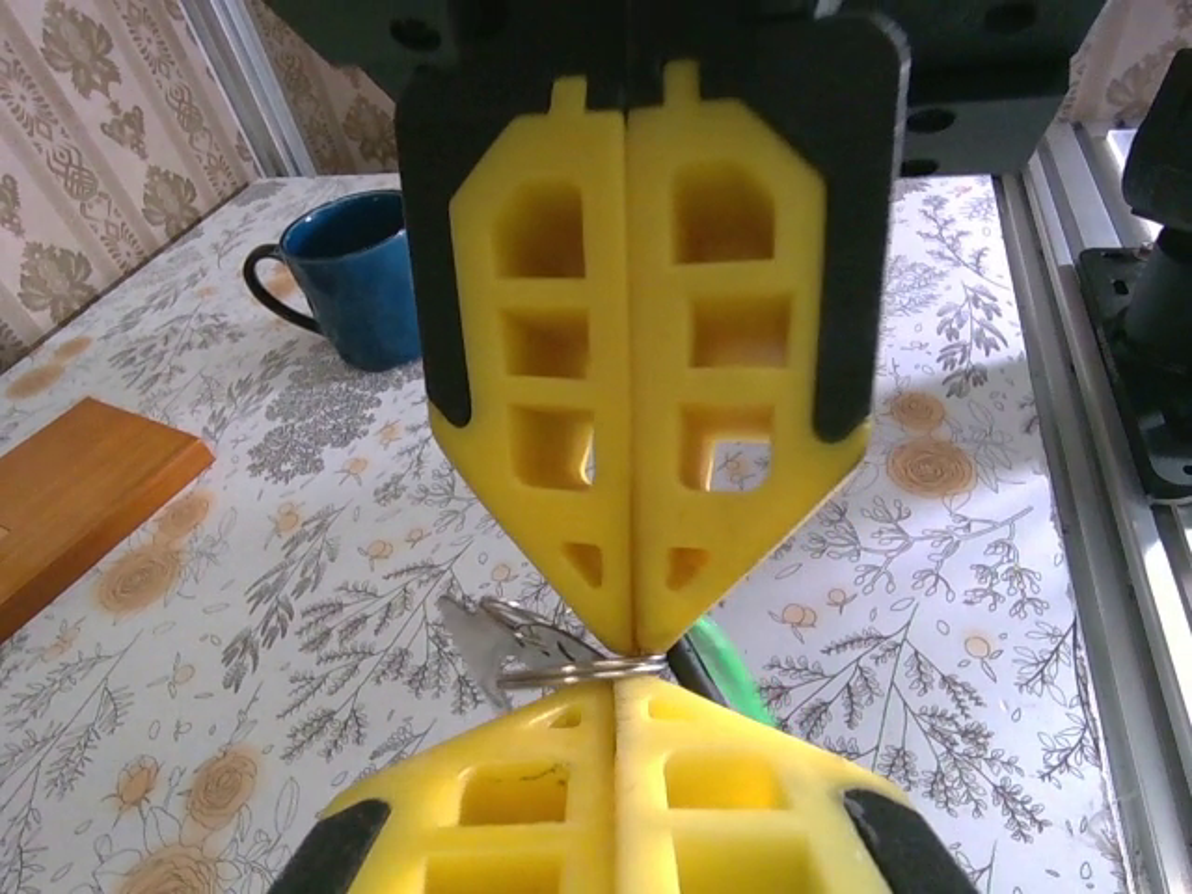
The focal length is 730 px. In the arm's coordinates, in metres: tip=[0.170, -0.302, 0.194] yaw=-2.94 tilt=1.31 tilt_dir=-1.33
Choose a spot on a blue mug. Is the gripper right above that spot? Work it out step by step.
Blue mug: at (364, 280)
Where the gripper would land: (616, 713)
Offset right in the picture ~ -0.157 m
Offset up in the picture ~ 0.334 m
Picture right, in the arm's axes = (cos(yaw), sin(yaw)) = (cos(-2.94), sin(-2.94)) = (-0.980, -0.200)
Picture up, in the arm's axes = (-sin(yaw), cos(yaw)) = (0.200, -0.980)
Move = offset right * picture right + offset up * picture up = -0.157 * (-0.980, -0.200) + 0.334 * (0.200, -0.980) = (0.221, -0.296) m
New position = tip + move = (0.170, -0.302) + (0.221, -0.296) = (0.391, -0.598) m
Length of the move = sqrt(0.221**2 + (-0.296)**2) = 0.369 m
Lined up (within 0.02 m)? 0.369 >= 0.02, so no
